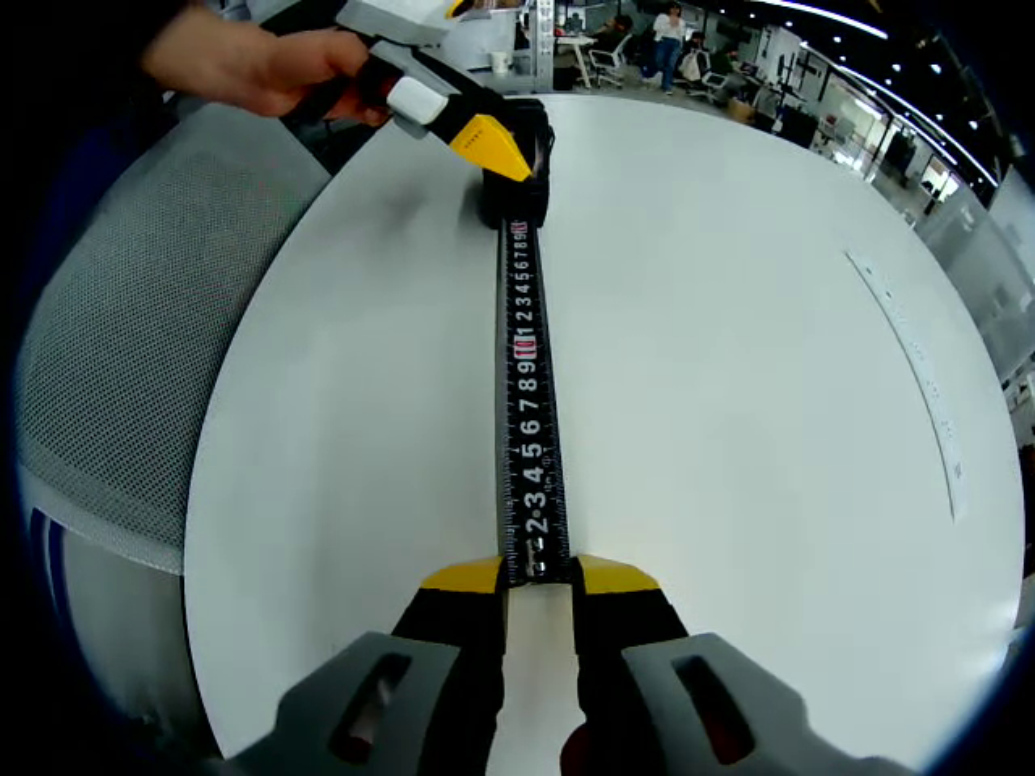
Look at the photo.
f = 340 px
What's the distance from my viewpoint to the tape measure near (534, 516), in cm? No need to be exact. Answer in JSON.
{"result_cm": 12}
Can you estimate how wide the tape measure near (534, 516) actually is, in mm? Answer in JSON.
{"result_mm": 24}
